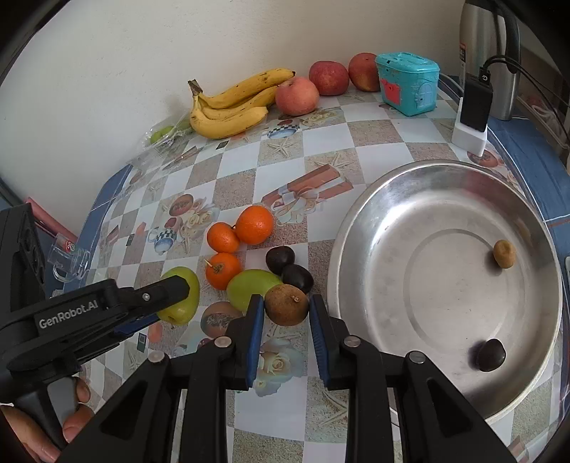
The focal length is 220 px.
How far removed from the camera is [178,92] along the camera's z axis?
1.253 feet

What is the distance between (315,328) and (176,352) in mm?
182

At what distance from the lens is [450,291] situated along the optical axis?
140 millimetres

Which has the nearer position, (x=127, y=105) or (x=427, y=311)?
(x=427, y=311)

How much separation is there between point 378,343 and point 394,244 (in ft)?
0.281

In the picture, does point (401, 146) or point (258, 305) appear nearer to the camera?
point (258, 305)

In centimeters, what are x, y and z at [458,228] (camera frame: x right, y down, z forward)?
(16.5, -1.6, 15.8)

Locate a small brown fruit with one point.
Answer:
(504, 254)

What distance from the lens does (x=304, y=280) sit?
0.550ft

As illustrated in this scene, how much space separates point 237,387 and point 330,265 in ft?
0.357

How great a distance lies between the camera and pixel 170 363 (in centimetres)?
6.7

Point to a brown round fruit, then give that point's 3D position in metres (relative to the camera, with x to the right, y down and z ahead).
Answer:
(286,305), at (0.001, 0.033, 0.118)

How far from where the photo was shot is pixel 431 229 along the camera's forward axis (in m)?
0.168

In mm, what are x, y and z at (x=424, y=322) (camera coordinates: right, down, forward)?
(111, 61, 139)

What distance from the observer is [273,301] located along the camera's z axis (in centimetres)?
12.0

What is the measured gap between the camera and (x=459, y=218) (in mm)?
160

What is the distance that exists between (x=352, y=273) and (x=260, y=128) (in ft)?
0.965

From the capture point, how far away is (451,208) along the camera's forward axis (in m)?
0.166

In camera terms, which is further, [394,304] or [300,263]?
[300,263]

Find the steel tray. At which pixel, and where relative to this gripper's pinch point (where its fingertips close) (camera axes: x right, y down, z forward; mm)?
(360, 228), offset (61, -50, 40)
